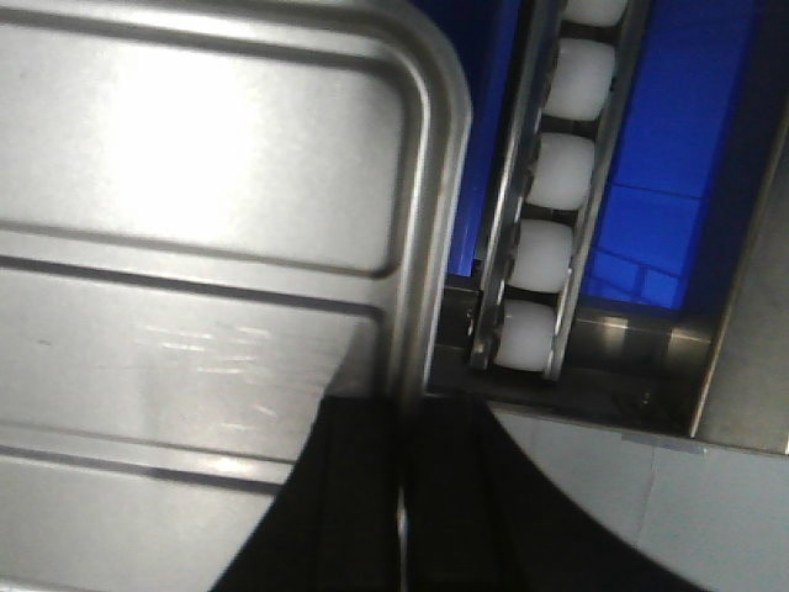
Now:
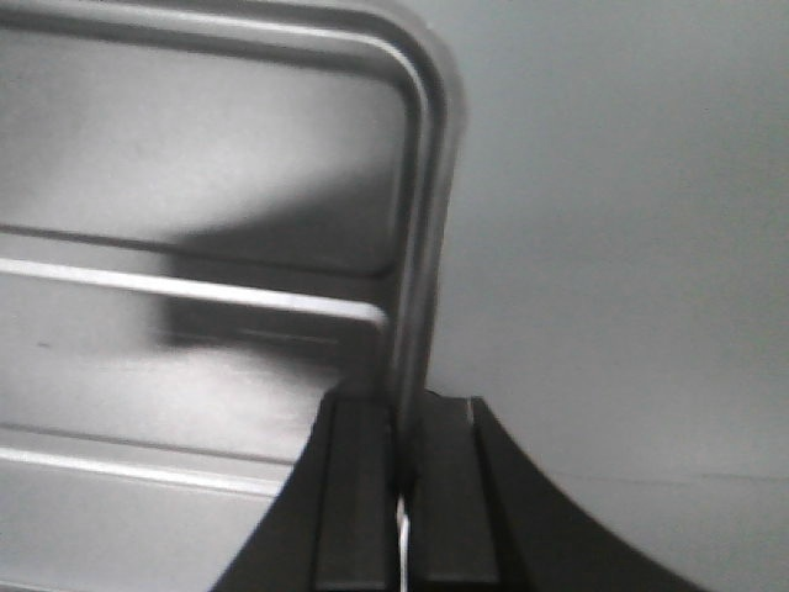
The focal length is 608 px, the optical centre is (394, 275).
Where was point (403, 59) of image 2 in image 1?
[407, 64]
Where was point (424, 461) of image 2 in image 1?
on the gripper
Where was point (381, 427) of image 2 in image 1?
on the gripper
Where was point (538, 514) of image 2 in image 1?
on the gripper
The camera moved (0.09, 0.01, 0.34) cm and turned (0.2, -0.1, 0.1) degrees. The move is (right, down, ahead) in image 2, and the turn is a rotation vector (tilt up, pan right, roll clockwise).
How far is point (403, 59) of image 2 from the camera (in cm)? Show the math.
Match in image 1: (407, 64)
Lens distortion: small
Corrected for the turn = (407, 64) rotated by (-0.2, 0.1, -0.1) degrees = (408, 66)
Shift in y = 66 - 59 = 7 px, too small to triangulate
Estimated depth: about 12.1 cm
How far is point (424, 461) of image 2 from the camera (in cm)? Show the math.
Match in image 1: it moves with the camera, so can't triangulate
Estimated depth: about 9.0 cm
